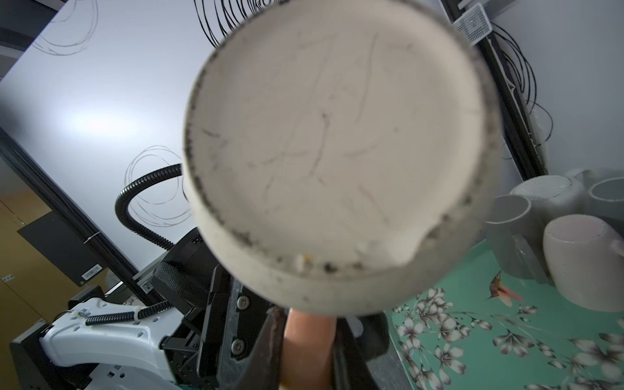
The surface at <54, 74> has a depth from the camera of 51.4 cm.
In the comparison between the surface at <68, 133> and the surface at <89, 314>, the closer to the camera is the surface at <89, 314>.
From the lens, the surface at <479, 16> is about 38.2 cm away.
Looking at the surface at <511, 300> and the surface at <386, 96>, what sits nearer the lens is the surface at <386, 96>.
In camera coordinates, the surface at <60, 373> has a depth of 27.9 cm.
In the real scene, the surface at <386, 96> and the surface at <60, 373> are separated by 46.9 cm, point to point.
